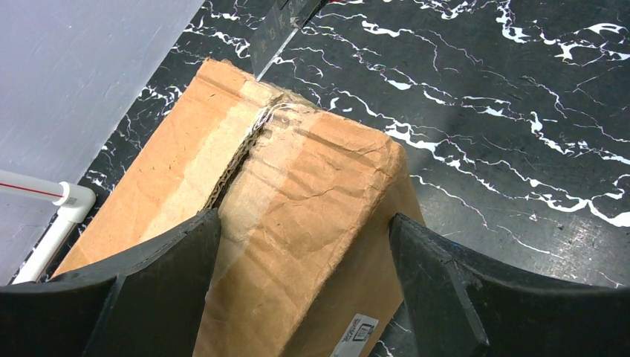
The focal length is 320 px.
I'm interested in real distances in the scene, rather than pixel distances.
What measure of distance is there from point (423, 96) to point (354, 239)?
0.278 meters

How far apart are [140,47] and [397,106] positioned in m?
0.392

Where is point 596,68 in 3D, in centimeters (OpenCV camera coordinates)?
(27.0, -10.6, 29.8)

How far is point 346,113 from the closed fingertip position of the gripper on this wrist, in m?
0.248

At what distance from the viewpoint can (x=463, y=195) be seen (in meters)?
0.306

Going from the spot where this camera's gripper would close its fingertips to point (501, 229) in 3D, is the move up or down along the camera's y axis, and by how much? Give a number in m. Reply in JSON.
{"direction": "down", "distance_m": 0.025}

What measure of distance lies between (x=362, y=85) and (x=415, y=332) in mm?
311

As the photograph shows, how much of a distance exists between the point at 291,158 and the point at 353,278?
0.185 ft

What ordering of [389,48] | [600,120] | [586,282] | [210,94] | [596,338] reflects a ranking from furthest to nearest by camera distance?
[389,48]
[600,120]
[586,282]
[210,94]
[596,338]

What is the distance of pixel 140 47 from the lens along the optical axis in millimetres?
478

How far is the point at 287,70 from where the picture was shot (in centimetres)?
42.0

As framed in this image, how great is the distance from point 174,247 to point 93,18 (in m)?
0.464

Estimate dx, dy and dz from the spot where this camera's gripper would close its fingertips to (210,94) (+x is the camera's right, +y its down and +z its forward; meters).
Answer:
(-0.049, -0.063, 0.017)

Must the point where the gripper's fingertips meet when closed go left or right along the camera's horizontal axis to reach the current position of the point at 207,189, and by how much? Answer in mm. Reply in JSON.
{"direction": "left", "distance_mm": 44}

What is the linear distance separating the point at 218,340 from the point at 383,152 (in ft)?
0.319

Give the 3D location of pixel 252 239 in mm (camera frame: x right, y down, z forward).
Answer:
(-24, 24, 133)

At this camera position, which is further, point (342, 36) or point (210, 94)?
point (342, 36)

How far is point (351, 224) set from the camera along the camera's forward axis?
0.118 m

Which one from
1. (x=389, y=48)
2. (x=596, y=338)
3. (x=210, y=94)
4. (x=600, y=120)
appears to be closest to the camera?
(x=596, y=338)

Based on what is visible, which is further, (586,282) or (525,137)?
(525,137)

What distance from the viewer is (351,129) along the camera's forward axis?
0.129 m

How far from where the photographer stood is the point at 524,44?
12.85 inches

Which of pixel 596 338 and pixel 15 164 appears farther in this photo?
pixel 15 164

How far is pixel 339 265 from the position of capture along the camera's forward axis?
11.8 cm

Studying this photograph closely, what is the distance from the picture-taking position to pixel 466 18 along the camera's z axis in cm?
35.6

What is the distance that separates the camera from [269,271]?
0.409ft

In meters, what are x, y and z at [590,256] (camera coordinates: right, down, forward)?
(0.232, 0.061, 0.261)
